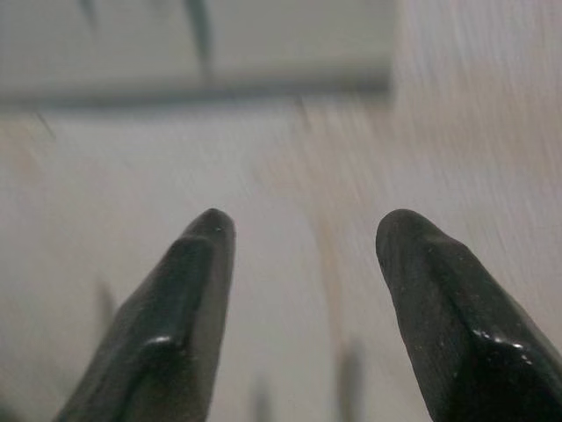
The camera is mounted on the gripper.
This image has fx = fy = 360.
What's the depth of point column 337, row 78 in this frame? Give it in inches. 4.7in from the camera.
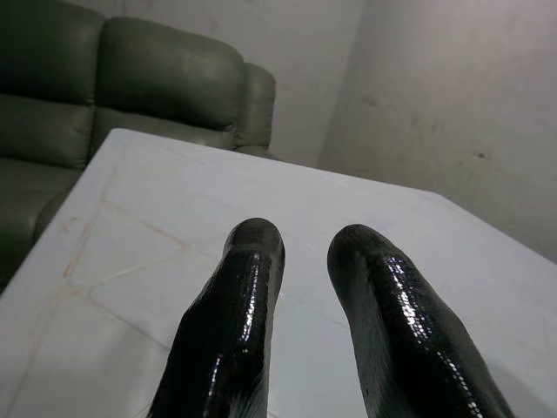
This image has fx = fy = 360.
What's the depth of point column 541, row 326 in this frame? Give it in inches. 15.5in from the camera.
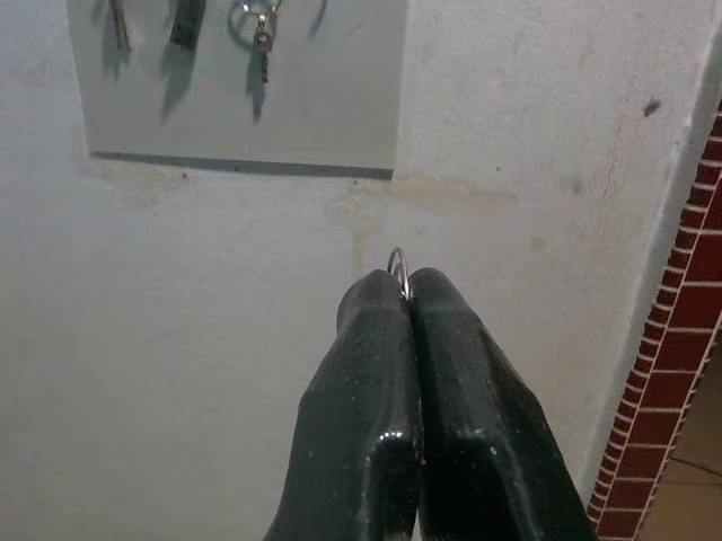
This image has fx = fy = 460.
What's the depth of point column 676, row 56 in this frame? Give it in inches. 15.2in from the camera.
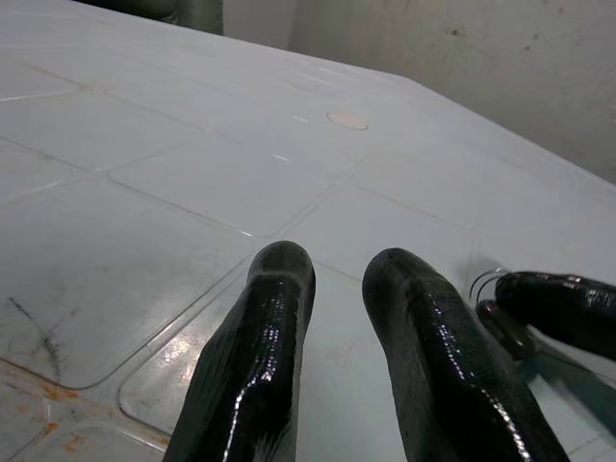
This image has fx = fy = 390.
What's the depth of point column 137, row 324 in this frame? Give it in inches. 5.4in from the camera.
